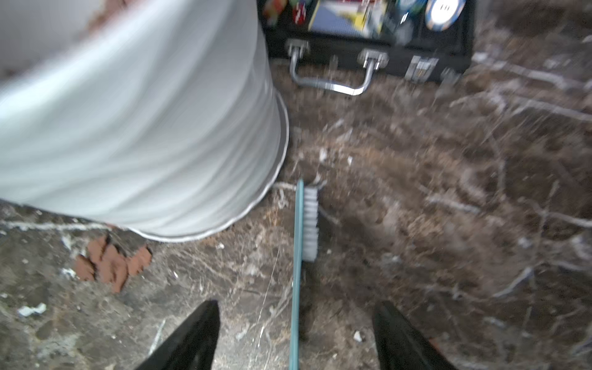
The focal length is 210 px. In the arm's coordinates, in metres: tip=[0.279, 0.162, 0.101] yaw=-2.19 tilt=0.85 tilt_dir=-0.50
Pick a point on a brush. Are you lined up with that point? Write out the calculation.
Brush: pixel (297, 272)
Where the gripper would land if lowered straight down: (309, 293)
Gap right in the image ≈ -0.009 m
Gap up in the image ≈ 0.017 m
Image right, in the arm's axes = (cos(yaw), sin(yaw)) = (cos(-2.19), sin(-2.19)) = (-0.580, -0.814)
Image up, in the arm's axes = (-sin(yaw), cos(yaw)) = (0.814, -0.580)
Move = gap right × image right + gap up × image up = -0.009 × (-0.580, -0.814) + 0.017 × (0.814, -0.580) = (0.019, -0.003) m
Target = tip + move = (0.279, 0.162) + (0.019, -0.003) = (0.298, 0.159) m
Distance to move = √(0.019² + (-0.003)²) = 0.019 m
Lined up (within 0.02 m)? 0.019 < 0.02, so yes
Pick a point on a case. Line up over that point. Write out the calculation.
Case: pixel (396, 51)
Where the gripper would land if lowered straight down: (309, 293)
Gap right in the image ≈ 0.105 m
Gap up in the image ≈ 0.236 m
Image right, in the arm's axes = (cos(yaw), sin(yaw)) = (cos(-2.19), sin(-2.19)) = (-0.580, -0.814)
Image up, in the arm's axes = (-sin(yaw), cos(yaw)) = (0.814, -0.580)
Move = gap right × image right + gap up × image up = 0.105 × (-0.580, -0.814) + 0.236 × (0.814, -0.580) = (0.131, -0.222) m
Target = tip + move = (0.279, 0.162) + (0.131, -0.222) = (0.410, -0.060) m
Distance to move = √(0.131² + (-0.222)²) = 0.258 m
Lined up before the move (within 0.02 m)? 0.258 ≥ 0.02, so no
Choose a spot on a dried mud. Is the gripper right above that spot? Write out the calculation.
Dried mud: pixel (108, 263)
Where the gripper would land if lowered straight down: (309, 293)
Gap right in the image ≈ -0.210 m
Gap up in the image ≈ 0.024 m
Image right, in the arm's axes = (cos(yaw), sin(yaw)) = (cos(-2.19), sin(-2.19)) = (-0.580, -0.814)
Image up, in the arm's axes = (-sin(yaw), cos(yaw)) = (0.814, -0.580)
Move = gap right × image right + gap up × image up = -0.210 × (-0.580, -0.814) + 0.024 × (0.814, -0.580) = (0.141, 0.157) m
Target = tip + move = (0.279, 0.162) + (0.141, 0.157) = (0.420, 0.319) m
Distance to move = √(0.141² + 0.157²) = 0.211 m
Lined up (within 0.02 m)? 0.211 ≥ 0.02, so no
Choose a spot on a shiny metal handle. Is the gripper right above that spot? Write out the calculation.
Shiny metal handle: pixel (333, 83)
Where the gripper would land if lowered straight down: (309, 293)
Gap right in the image ≈ 0.034 m
Gap up in the image ≈ 0.226 m
Image right, in the arm's axes = (cos(yaw), sin(yaw)) = (cos(-2.19), sin(-2.19)) = (-0.580, -0.814)
Image up, in the arm's axes = (-sin(yaw), cos(yaw)) = (0.814, -0.580)
Move = gap right × image right + gap up × image up = 0.034 × (-0.580, -0.814) + 0.226 × (0.814, -0.580) = (0.164, -0.159) m
Target = tip + move = (0.279, 0.162) + (0.164, -0.159) = (0.443, 0.003) m
Distance to move = √(0.164² + (-0.159)²) = 0.228 m
Lined up (within 0.02 m)? 0.228 ≥ 0.02, so no
